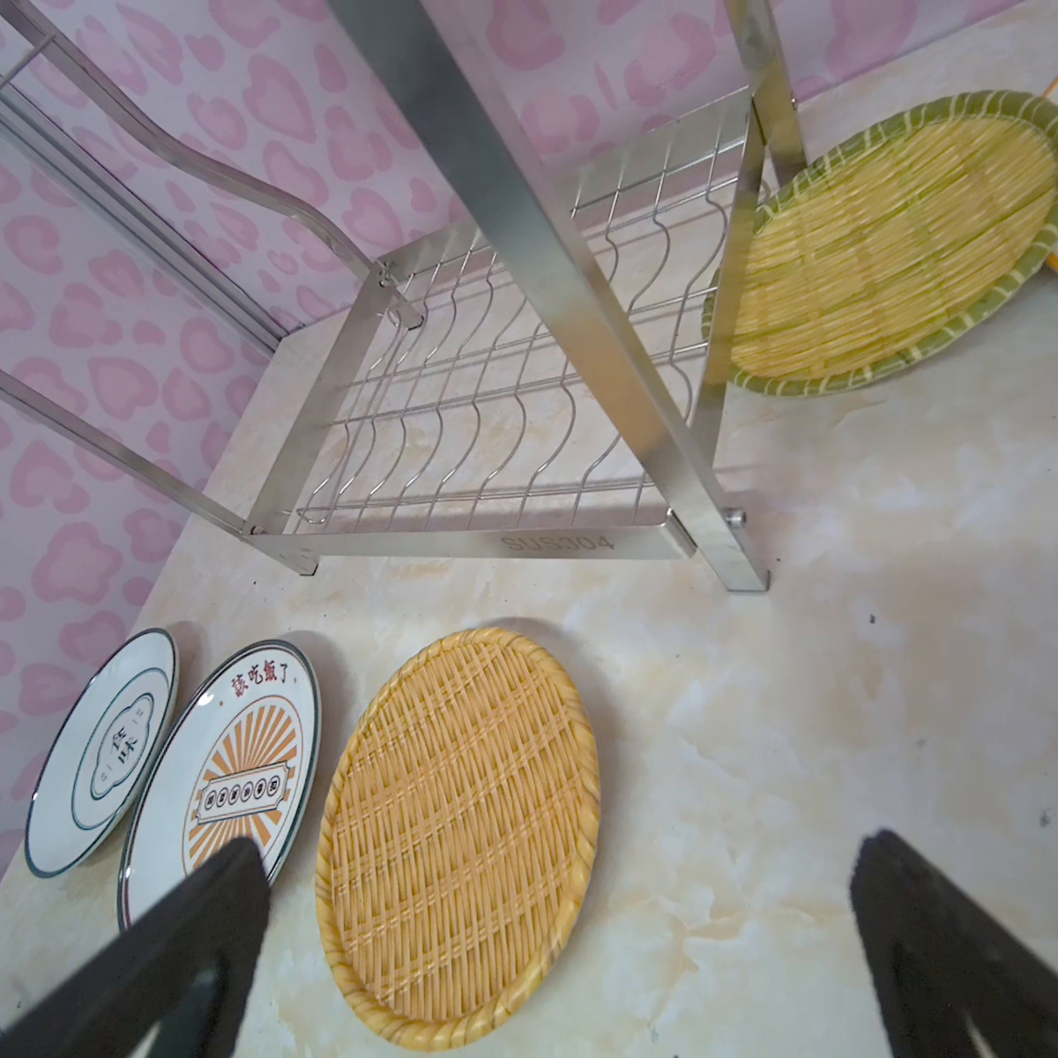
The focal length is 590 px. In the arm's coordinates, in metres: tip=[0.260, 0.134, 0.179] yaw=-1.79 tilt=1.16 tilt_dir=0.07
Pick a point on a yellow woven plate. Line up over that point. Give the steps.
Yellow woven plate: at (458, 824)
Where the gripper would land: (817, 930)
Error right in the picture ≈ -0.165 m
Error up in the picture ≈ 0.046 m
Picture right, in the arm's axes = (cos(yaw), sin(yaw)) = (cos(-1.79), sin(-1.79)) = (-0.217, -0.976)
Picture up, in the arm's axes = (-sin(yaw), cos(yaw)) = (0.976, -0.217)
Move = error right * picture right + error up * picture up = -0.165 * (-0.217, -0.976) + 0.046 * (0.976, -0.217) = (0.081, 0.151) m
Target = tip + move = (0.260, 0.134) + (0.081, 0.151) = (0.341, 0.285) m
Distance to move = sqrt(0.081^2 + 0.151^2) = 0.171 m
Lined up to begin with (within 0.02 m)? 0.171 >= 0.02, so no
